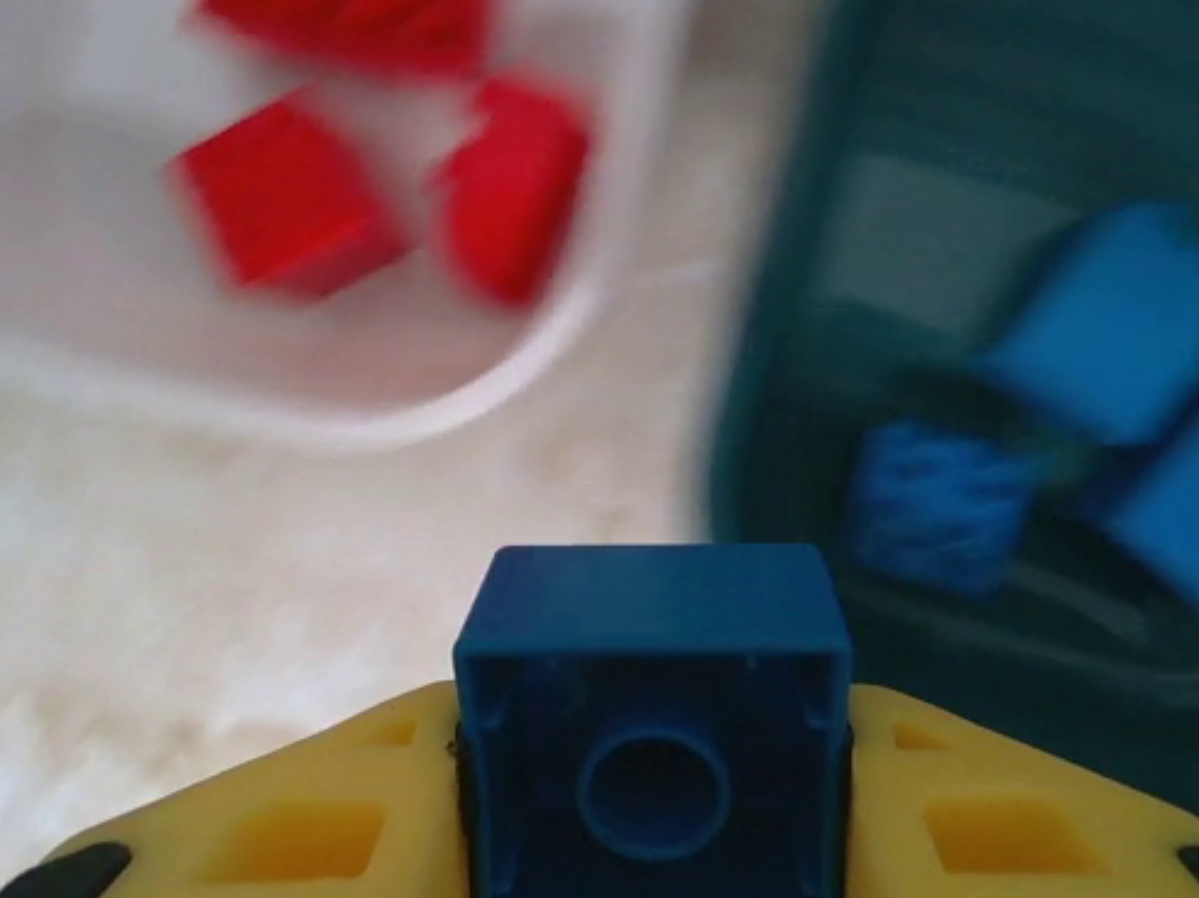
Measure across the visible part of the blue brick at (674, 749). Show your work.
Actual span ≈ 3.2 cm
Edges: (463, 749), (847, 749)
Apparent span = 847 - 463 = 384 px
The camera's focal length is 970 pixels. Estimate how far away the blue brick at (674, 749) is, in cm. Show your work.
Distance = focal length × actual span / apparent span = 970 × 3.2 / 384 = 8.1 cm
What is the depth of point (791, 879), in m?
0.09
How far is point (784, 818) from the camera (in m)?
0.09
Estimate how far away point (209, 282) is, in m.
0.24
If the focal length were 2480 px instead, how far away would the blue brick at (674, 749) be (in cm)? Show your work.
Distance = focal length × actual span / apparent span = 2480 × 3.2 / 384 = 20.7 cm
